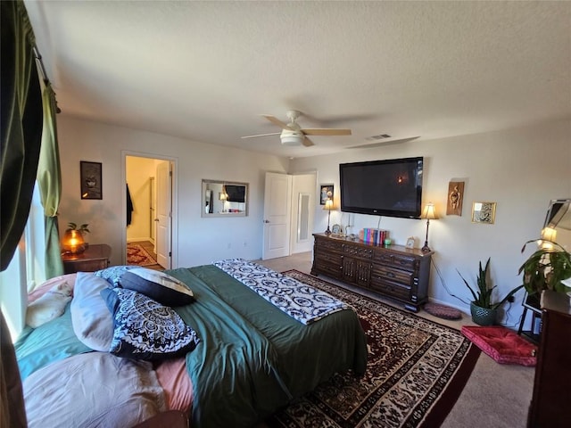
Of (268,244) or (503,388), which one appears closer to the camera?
(503,388)

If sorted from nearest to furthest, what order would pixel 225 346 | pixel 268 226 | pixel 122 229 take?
1. pixel 225 346
2. pixel 122 229
3. pixel 268 226

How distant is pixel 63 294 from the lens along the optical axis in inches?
69.2

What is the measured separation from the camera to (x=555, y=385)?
1.48 meters

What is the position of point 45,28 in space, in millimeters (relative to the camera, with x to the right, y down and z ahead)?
(-1447, -1120, 1475)

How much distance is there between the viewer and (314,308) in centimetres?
193

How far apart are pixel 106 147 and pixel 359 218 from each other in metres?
4.25

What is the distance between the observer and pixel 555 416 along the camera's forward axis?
1485 millimetres

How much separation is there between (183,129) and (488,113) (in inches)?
149

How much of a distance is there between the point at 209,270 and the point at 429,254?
9.77ft

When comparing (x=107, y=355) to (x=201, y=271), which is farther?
(x=201, y=271)

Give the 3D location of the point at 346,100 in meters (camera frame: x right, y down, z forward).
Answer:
(0.58, -1.08, 2.32)

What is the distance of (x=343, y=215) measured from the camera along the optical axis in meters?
4.80

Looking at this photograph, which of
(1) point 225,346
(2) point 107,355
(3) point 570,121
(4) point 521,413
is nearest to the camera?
(2) point 107,355

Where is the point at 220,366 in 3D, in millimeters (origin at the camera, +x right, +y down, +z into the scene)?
(-346, 814, 1311)

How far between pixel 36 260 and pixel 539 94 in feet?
15.8

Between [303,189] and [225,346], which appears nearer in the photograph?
[225,346]

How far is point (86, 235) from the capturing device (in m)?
3.56

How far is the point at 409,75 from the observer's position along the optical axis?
72.2 inches

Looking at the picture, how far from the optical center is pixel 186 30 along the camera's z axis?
1.45 meters

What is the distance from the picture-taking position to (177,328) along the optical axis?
1.46 meters

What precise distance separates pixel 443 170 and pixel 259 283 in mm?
3084

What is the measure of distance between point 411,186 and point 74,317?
3.94 m
